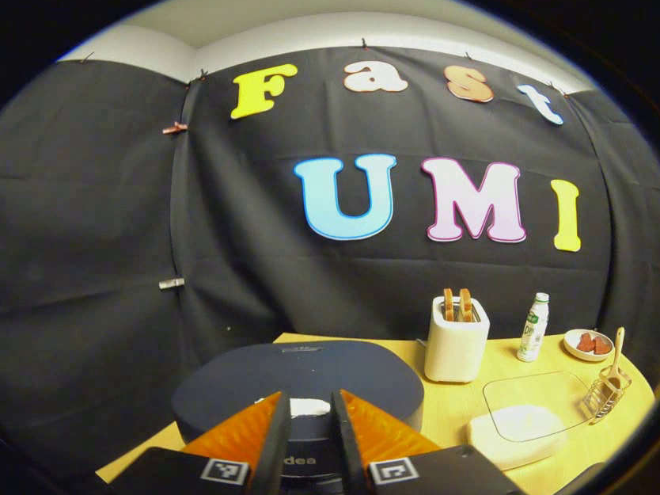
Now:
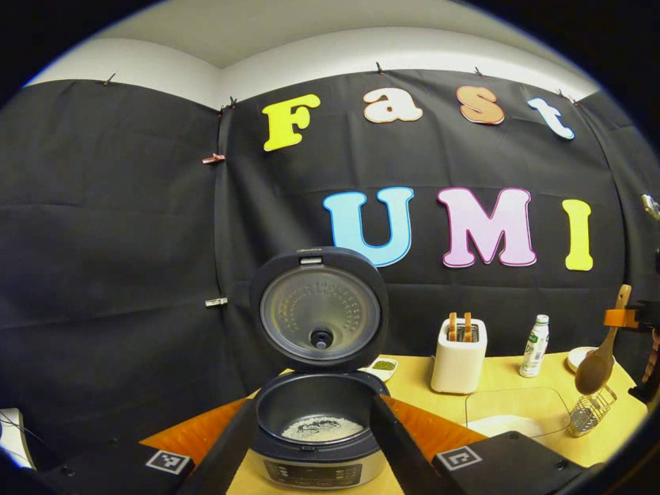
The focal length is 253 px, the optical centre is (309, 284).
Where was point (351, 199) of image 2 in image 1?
[326, 166]
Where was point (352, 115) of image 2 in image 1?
[331, 83]
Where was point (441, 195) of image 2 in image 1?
[426, 164]
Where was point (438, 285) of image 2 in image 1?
[423, 261]
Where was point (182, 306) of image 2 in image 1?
[133, 289]
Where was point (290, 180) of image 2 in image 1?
[257, 147]
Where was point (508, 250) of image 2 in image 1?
[497, 225]
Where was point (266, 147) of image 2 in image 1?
[233, 115]
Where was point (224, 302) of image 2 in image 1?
[180, 284]
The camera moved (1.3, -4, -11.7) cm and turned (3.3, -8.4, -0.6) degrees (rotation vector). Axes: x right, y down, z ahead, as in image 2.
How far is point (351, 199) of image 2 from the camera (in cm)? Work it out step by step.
Same point in image 1: (326, 166)
Lens distortion: too large to triangulate
Depth ≈ 87.0 cm
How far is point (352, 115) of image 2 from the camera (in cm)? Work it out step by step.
Same point in image 1: (331, 83)
Lens distortion: too large to triangulate
Depth ≈ 78.7 cm
